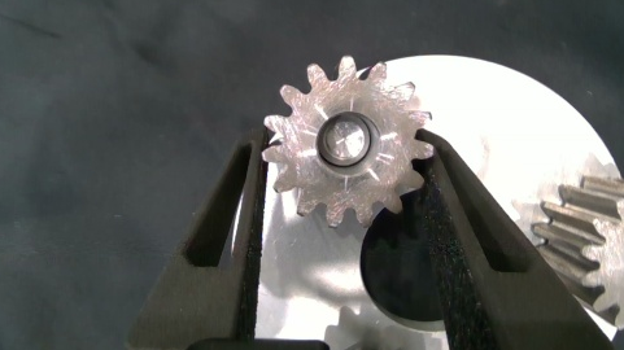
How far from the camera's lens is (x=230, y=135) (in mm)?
143

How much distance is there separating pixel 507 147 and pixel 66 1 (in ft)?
0.507

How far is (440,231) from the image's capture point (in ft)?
0.321

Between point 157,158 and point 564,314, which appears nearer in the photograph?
point 564,314

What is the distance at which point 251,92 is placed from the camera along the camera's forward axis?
0.464 ft

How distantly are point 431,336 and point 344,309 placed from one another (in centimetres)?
3.2

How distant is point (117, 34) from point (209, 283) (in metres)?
0.104

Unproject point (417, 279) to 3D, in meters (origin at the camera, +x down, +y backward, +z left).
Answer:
(0.036, -0.146, -0.036)

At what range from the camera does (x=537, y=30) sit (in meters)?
0.141

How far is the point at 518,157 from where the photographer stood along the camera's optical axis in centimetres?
13.8

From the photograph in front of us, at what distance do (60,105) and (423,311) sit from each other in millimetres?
143

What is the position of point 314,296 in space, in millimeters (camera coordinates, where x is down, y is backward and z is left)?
(40, -143, -1)

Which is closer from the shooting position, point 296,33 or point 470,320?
point 470,320

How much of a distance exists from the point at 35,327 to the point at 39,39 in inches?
3.99

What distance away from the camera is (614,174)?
13.8 centimetres

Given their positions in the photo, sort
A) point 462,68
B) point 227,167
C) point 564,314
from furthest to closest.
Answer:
point 462,68 → point 227,167 → point 564,314

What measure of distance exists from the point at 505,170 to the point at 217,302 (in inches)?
4.17

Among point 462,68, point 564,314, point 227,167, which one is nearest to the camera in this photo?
point 564,314

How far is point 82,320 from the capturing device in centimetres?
15.0

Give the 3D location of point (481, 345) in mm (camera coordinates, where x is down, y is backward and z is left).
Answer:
(30, -75, -30)

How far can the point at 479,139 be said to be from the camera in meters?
0.137

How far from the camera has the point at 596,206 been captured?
0.118 m
